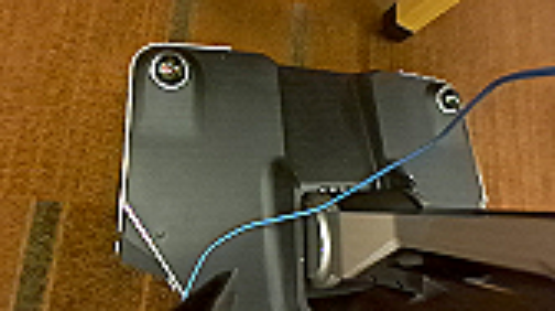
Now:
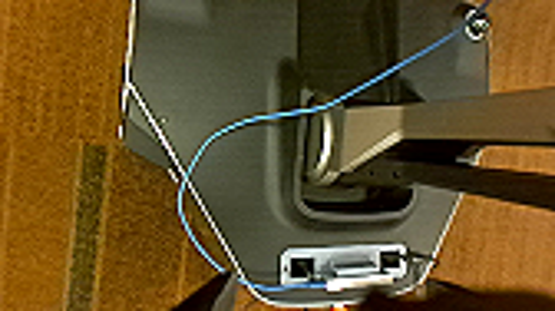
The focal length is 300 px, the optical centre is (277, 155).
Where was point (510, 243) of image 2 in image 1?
hidden
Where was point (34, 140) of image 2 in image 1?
out of view
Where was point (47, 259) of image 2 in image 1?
out of view
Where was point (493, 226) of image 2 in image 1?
hidden
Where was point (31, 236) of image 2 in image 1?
out of view
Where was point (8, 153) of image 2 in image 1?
out of view
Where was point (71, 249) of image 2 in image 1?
out of view
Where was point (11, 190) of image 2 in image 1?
out of view
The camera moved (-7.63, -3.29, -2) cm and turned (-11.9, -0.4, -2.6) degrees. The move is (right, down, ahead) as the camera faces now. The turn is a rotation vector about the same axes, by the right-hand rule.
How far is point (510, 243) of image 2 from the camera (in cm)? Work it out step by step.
In image 1: hidden, so can't triangulate
Estimated depth ≈ 107.7 cm
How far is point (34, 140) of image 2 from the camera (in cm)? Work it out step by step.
In image 1: out of view, so can't triangulate
Estimated depth ≈ 60.6 cm
